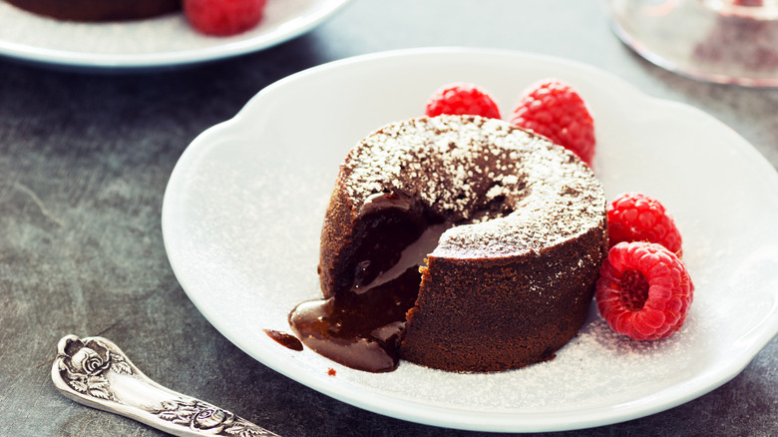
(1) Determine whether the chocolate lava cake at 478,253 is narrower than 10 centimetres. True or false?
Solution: true
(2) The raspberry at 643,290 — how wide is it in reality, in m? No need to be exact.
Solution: approximately 0.02 metres
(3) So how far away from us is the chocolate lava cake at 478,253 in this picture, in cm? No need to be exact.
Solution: approximately 25 centimetres
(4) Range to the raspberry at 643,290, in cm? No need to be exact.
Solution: approximately 26 centimetres
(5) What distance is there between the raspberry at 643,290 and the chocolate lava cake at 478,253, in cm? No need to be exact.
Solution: approximately 4 centimetres
